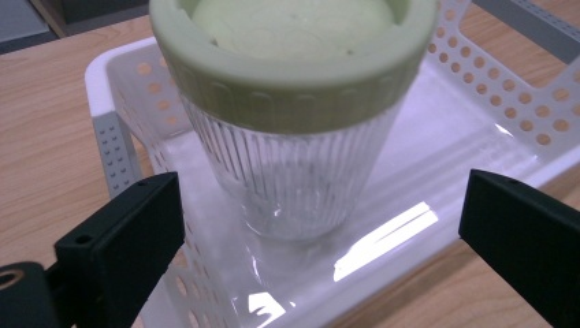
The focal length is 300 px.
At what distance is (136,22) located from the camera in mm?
301

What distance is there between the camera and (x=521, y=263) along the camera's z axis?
0.070 metres

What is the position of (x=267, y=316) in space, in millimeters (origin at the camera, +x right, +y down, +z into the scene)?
(-13, 84, 163)

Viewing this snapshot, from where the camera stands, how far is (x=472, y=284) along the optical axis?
0.171 metres

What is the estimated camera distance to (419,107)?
240 mm

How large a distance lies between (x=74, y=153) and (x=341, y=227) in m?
0.199

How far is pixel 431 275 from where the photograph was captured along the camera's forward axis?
174 millimetres

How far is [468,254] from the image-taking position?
18.1cm

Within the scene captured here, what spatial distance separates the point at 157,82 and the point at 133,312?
0.505ft

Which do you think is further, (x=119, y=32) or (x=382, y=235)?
(x=119, y=32)

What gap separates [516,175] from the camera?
0.209m

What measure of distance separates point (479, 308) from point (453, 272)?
2.1cm

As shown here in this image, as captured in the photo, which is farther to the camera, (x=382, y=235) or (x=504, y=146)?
(x=504, y=146)

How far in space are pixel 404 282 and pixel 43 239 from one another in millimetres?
222

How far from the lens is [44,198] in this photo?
0.198 m

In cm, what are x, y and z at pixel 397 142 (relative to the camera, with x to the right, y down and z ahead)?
(8.0, -1.6, 22.2)

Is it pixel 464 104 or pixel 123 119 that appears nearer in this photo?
pixel 123 119
